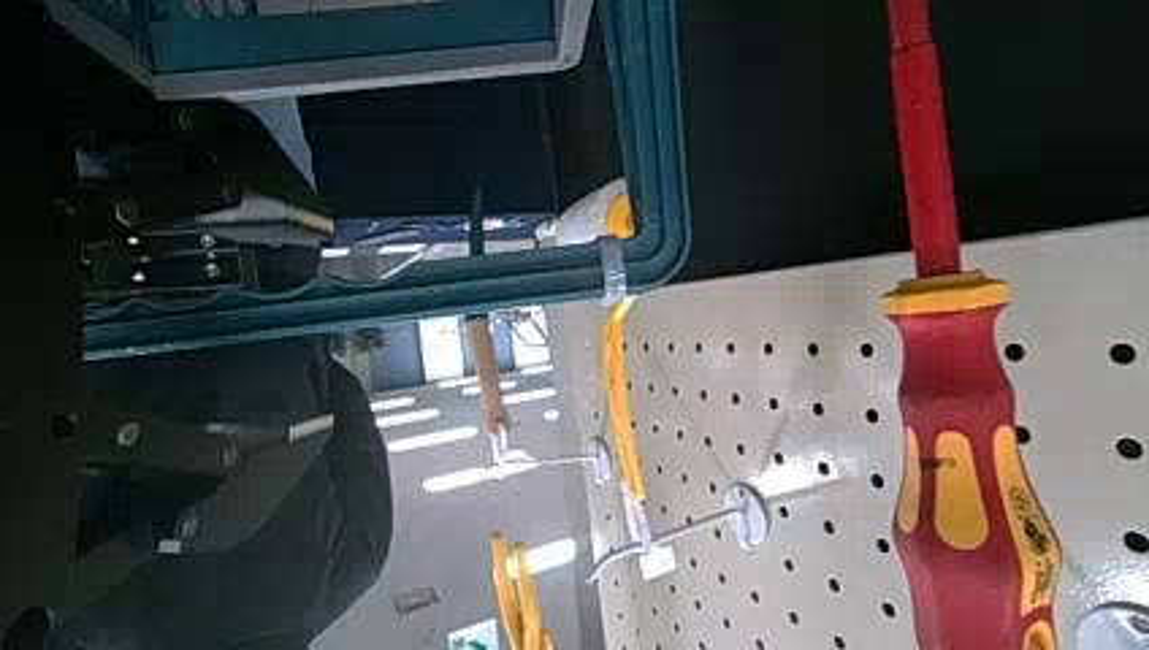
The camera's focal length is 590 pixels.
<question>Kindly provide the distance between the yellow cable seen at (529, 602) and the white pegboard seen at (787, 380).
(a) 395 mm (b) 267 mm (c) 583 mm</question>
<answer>b</answer>
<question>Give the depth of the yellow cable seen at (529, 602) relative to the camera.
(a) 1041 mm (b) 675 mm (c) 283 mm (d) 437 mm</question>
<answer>d</answer>
